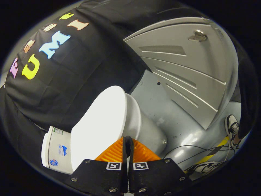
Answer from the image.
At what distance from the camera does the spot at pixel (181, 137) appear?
~390 mm
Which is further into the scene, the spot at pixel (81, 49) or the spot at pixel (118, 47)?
The spot at pixel (118, 47)
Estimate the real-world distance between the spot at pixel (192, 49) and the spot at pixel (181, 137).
~490 mm
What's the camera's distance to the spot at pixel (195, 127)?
~374 mm
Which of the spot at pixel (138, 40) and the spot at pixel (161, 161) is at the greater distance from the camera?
The spot at pixel (138, 40)
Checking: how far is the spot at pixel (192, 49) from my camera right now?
~92 mm
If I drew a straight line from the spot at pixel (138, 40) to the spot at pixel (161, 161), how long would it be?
~306 mm
